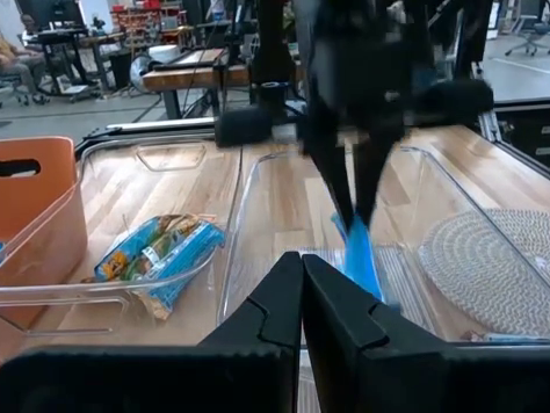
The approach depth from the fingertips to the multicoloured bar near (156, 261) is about 9in.
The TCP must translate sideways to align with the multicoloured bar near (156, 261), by 5in left.
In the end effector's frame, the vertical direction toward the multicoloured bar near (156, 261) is down.
